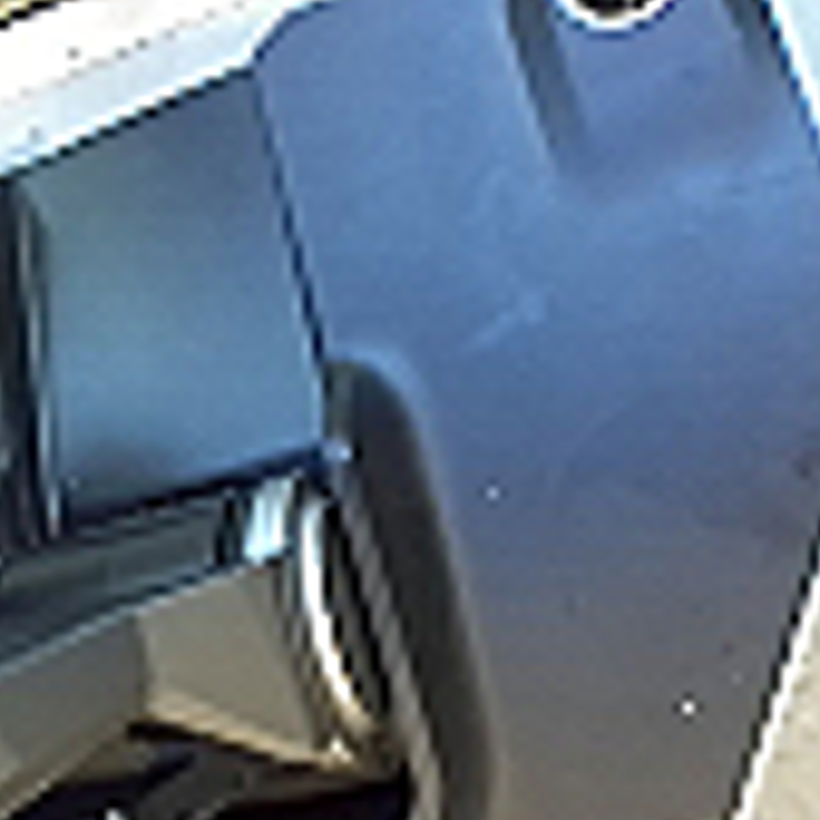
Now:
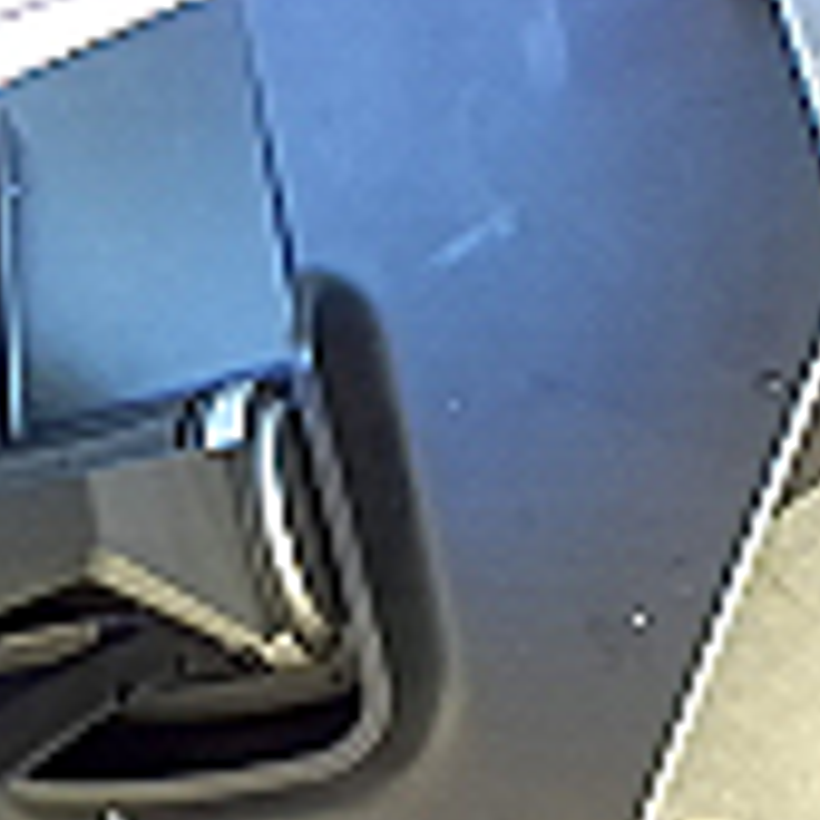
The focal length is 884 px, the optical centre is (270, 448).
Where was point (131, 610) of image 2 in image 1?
[190, 738]
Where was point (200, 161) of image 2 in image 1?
[224, 245]
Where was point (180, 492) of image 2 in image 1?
[228, 616]
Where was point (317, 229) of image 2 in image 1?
[346, 317]
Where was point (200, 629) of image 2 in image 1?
[253, 748]
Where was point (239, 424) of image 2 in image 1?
[279, 529]
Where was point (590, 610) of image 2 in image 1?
[639, 699]
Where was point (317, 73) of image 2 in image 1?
[339, 161]
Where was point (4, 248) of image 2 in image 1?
[34, 334]
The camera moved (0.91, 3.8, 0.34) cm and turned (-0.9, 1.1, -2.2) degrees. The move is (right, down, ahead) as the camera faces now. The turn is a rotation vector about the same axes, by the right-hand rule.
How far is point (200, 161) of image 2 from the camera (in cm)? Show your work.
In image 1: (224, 245)
Lens distortion: small
With the camera's turn undone = (224, 245) rotated by (0.9, -1.1, 2.2) degrees = (215, 228)
Disparity in y = 228 - 161 = 67 px
Pixels from centre = 228 - 448 = -220 px
Depth = (focal length * move down - pixels from centre * move ahead) / disparity = (884 * 3.8 - (-220) * 0.34) / 67 = (3359.2 - (-74.8)) / 67 = 3434 / 67 = 51.3 cm
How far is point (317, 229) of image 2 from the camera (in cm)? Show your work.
In image 1: (346, 317)
Lens distortion: small
With the camera's turn undone = (346, 317) rotated by (0.9, -1.1, 2.2) degrees = (334, 306)
Disparity in y = 306 - 229 = 77 px
Pixels from centre = 306 - 448 = -142 px
Depth = (focal length * move down - pixels from centre * move ahead) / disparity = (884 * 3.8 - (-142) * 0.34) / 77 = (3359.2 - (-48.28)) / 77 = 3407.48 / 77 = 44.3 cm
